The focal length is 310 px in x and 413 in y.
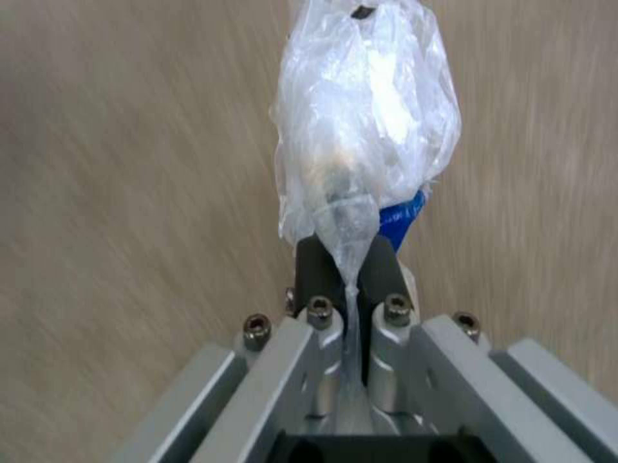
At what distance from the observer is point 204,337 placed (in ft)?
0.834

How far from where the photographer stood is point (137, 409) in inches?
9.57

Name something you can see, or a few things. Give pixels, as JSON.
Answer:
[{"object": "crumpled clear plastic wad", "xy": [364, 122]}]

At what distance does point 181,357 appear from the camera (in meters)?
0.253
